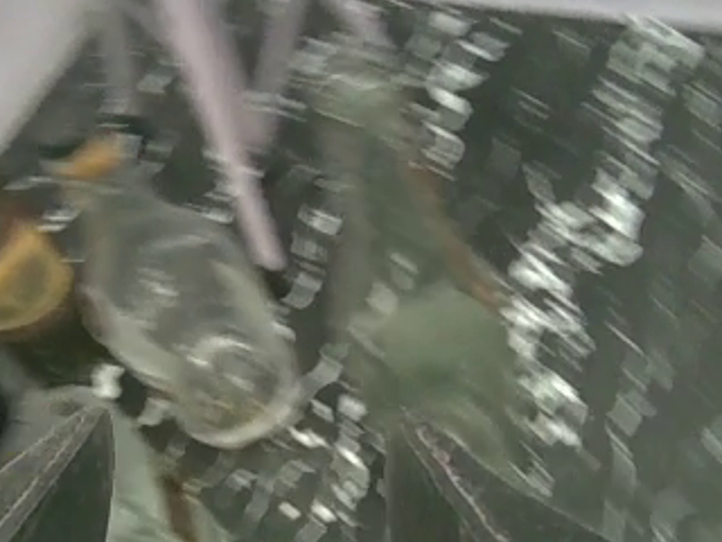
Q: the depth at the wine bottle located at (425, 330)? In inches, please.
A: Around 15.0 inches.
Q: I want to know how far the point at (418, 245) is from the camera. In inches, please.
A: About 13.8 inches from the camera.
Q: In this image, which is closer: the point at (626, 143) or the point at (154, 35)?
A: The point at (626, 143) is closer.
Q: Which is farther out, the point at (558, 59) or the point at (34, 357)?
A: The point at (558, 59).
